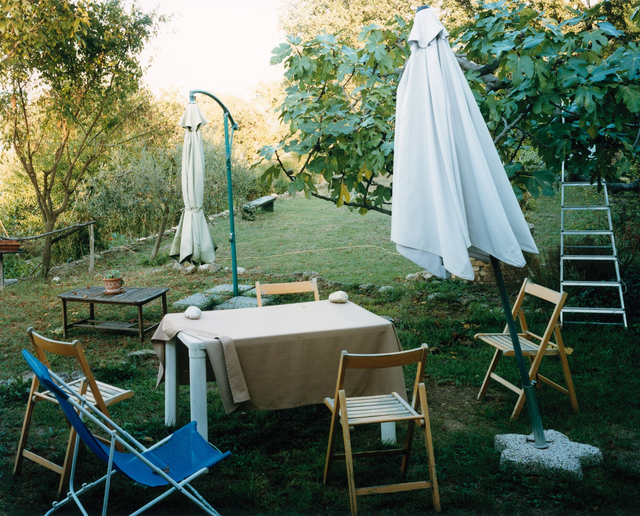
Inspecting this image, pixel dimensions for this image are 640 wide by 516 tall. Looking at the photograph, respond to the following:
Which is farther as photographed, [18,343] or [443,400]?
[18,343]

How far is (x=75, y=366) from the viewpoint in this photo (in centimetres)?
477

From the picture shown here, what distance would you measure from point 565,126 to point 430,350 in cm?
238

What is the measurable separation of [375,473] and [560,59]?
3.47 m

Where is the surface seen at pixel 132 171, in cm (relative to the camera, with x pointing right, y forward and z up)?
(-397, 1070, 183)

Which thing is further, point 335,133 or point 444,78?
point 335,133

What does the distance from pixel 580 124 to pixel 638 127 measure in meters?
0.51

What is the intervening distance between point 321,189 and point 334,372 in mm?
15316

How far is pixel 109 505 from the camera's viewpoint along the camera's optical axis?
8.60 ft

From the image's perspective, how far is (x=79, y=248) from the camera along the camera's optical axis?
11070mm

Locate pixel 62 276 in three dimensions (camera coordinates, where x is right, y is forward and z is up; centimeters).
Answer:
(-482, 945, -35)

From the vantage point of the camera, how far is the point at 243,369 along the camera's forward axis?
3020 mm

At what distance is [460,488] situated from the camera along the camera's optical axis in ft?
9.18

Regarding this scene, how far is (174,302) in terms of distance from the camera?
23.5ft

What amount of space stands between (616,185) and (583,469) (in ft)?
12.0

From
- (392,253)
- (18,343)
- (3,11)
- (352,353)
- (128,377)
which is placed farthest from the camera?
(392,253)

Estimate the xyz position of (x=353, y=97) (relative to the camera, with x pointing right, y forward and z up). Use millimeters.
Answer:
(345, 5246, 1665)

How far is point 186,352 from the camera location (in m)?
3.51

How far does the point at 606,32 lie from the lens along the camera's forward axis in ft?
12.5

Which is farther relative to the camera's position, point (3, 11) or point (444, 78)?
point (3, 11)

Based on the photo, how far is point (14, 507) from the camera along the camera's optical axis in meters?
2.62

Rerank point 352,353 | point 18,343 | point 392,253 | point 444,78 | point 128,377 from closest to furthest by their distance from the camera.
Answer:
point 444,78, point 352,353, point 128,377, point 18,343, point 392,253

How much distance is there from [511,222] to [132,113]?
10991 mm
